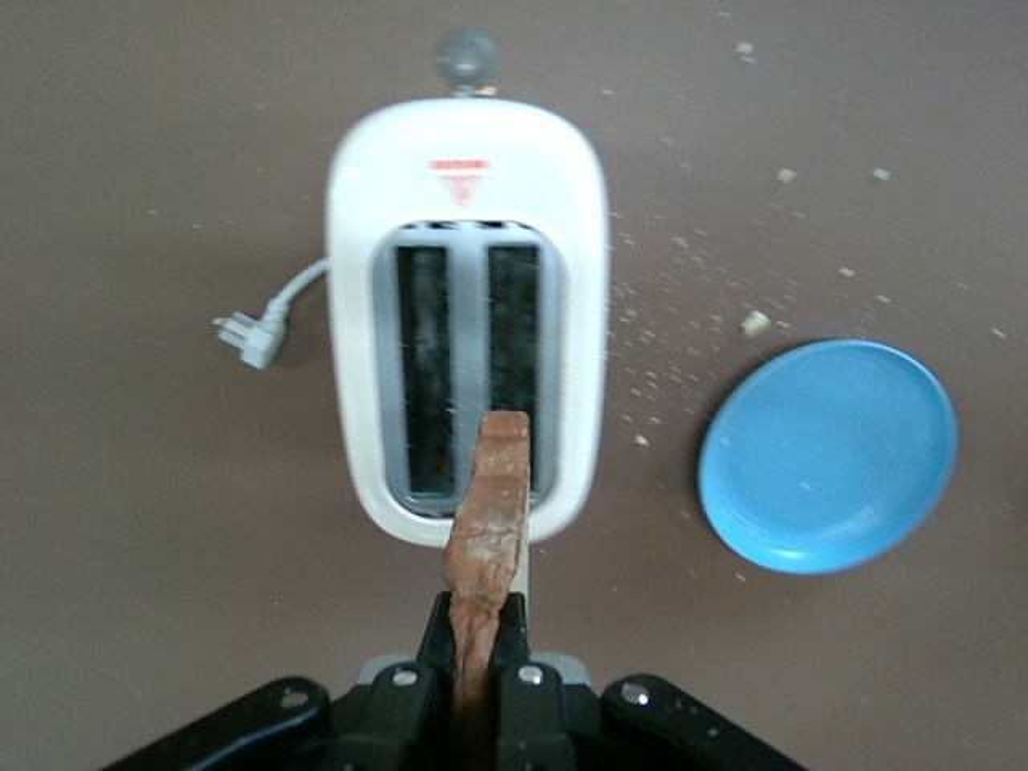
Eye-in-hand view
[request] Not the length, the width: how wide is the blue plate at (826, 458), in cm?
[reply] 19.8 cm
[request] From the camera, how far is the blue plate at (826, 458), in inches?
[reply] 19.6 in
